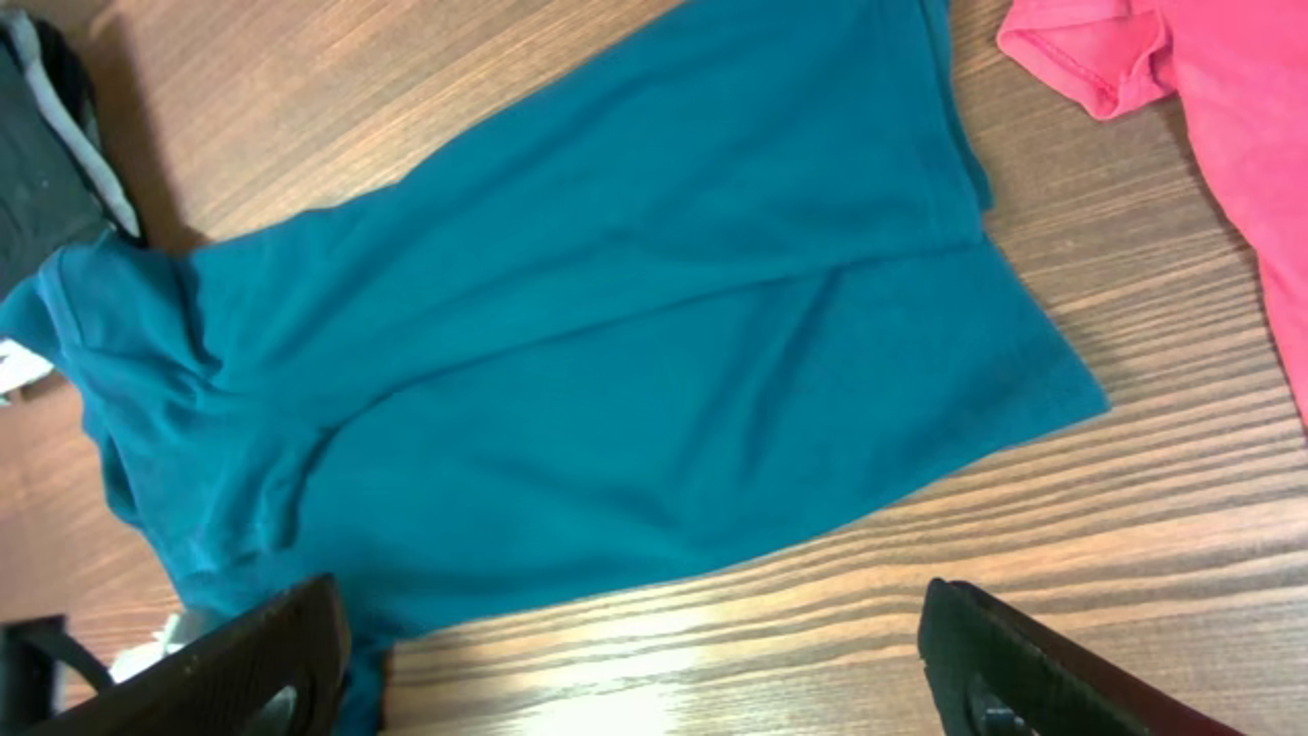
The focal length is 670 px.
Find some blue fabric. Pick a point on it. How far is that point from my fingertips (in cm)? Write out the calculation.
Where the fingertips would meet: pixel (645, 610), depth ≈ 9.5 cm
Blue fabric: pixel (561, 375), depth ≈ 40.9 cm
Ahead = object depth - fingertip depth = 40.9 - 9.5 = 31.4 cm
Right of the fingertips ≈ -5.3 cm
Down from the fingertips ≈ -3.0 cm
Total distance = √(ahead² + right² + down²) = √(31.4² + (-5.3)² + (-3.0)²) = 32.0 cm
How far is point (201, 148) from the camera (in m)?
0.54
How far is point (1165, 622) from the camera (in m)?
0.30
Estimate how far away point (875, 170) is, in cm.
33.5
